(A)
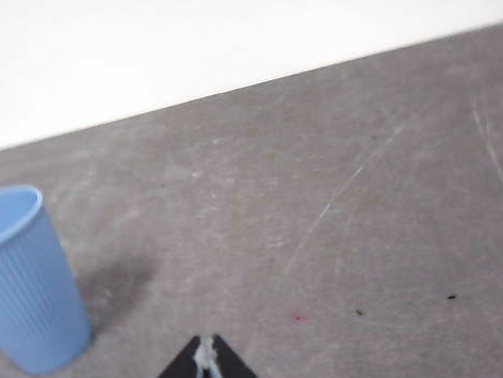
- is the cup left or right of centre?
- Left.
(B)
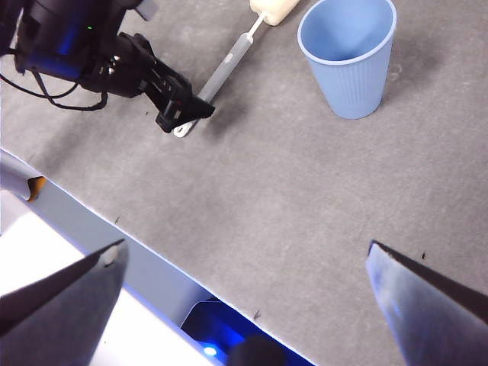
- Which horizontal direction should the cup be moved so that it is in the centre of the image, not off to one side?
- Left.
